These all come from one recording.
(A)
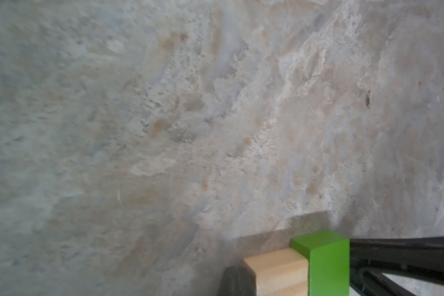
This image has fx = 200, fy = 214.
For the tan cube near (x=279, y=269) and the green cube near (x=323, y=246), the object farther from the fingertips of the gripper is the green cube.
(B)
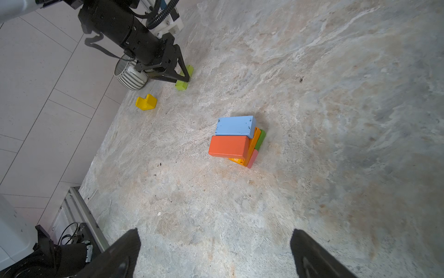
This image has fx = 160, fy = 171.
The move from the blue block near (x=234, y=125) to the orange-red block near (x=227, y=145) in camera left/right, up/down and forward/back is 1.0 cm to the left, 3.0 cm down and 0.6 cm back.
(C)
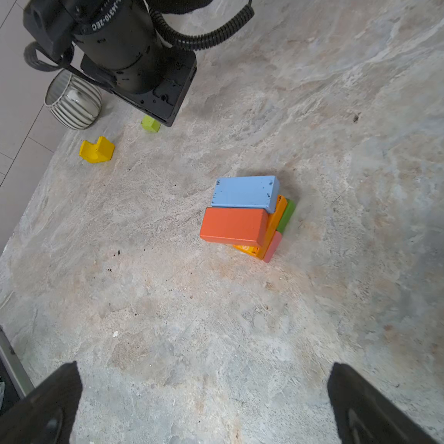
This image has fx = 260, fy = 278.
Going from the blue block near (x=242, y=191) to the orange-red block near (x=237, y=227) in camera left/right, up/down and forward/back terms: 0.6 cm to the left, 3.1 cm down and 0.9 cm back.
